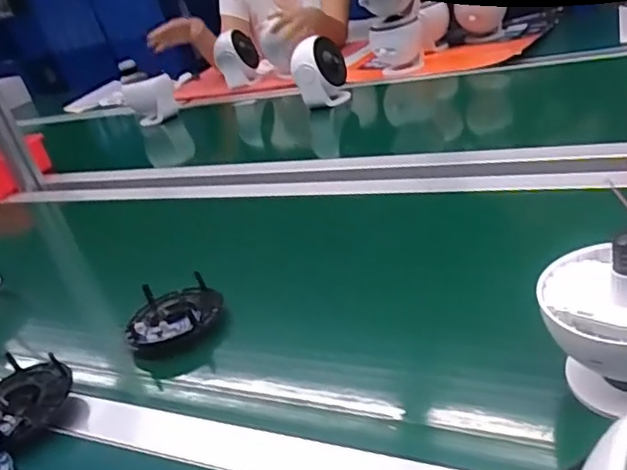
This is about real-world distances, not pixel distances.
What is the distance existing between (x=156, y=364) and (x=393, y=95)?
0.90 metres

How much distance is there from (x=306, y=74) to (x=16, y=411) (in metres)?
0.81

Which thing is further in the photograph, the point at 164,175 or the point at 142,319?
the point at 164,175

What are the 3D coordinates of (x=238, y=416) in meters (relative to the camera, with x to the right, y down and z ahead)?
(-0.061, 0.150, 0.515)

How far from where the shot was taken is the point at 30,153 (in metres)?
1.21

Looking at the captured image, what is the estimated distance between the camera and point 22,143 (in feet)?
3.89

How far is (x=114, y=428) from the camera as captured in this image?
4.395ft

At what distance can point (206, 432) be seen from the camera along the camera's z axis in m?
1.45

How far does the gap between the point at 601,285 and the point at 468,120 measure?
110.0 cm

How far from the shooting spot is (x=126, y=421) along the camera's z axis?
135.1 centimetres

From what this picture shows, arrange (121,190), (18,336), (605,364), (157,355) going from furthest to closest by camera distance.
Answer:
(121,190) > (18,336) > (157,355) > (605,364)

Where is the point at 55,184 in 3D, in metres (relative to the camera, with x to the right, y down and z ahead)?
(-0.503, -0.099, 1.243)

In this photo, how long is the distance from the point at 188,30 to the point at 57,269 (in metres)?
0.61

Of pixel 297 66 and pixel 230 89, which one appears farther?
pixel 230 89

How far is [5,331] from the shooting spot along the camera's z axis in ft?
2.81

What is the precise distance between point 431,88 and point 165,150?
64.2 centimetres

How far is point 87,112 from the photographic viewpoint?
1876mm

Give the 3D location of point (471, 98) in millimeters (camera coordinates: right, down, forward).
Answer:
(367, -319, 1420)

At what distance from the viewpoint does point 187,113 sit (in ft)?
4.89

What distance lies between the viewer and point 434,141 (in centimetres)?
137.6

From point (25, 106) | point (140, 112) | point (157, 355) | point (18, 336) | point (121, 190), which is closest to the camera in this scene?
point (157, 355)

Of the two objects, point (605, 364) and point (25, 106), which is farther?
point (25, 106)

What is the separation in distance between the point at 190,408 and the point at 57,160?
5.427ft
